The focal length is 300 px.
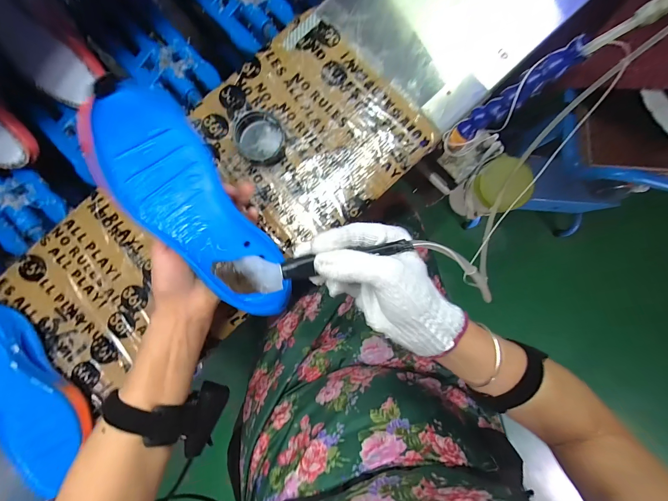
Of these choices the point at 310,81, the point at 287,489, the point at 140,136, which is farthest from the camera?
the point at 310,81

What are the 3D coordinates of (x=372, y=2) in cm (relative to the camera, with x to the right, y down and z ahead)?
(5.1, -32.5, 39.3)

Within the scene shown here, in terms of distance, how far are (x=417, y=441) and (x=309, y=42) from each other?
0.483 m

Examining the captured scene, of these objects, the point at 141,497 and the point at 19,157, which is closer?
the point at 141,497

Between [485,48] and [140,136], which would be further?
[485,48]

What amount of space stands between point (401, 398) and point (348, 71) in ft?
1.349

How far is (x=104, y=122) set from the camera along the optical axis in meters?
0.247

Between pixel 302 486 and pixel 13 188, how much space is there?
0.523 meters

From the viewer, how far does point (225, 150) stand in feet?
1.255

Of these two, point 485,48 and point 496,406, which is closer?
point 496,406

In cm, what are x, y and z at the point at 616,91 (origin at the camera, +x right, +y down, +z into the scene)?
(56.2, -31.6, 59.9)

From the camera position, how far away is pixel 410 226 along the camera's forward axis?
56.6cm

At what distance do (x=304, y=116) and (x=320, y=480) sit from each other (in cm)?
40.8

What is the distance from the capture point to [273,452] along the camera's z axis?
35.7 centimetres

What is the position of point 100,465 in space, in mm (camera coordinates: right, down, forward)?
(-202, 187, 261)

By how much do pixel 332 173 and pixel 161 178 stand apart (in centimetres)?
19.3

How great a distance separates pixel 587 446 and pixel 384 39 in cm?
49.8

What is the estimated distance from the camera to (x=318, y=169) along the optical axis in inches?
15.12

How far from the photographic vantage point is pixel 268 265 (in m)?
0.249

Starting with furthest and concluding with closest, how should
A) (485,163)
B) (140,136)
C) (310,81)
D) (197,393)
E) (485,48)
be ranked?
1. (485,48)
2. (485,163)
3. (310,81)
4. (197,393)
5. (140,136)

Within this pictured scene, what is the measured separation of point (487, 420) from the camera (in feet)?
1.380

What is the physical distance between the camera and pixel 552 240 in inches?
47.43

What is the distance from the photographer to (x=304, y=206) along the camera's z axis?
0.382 m
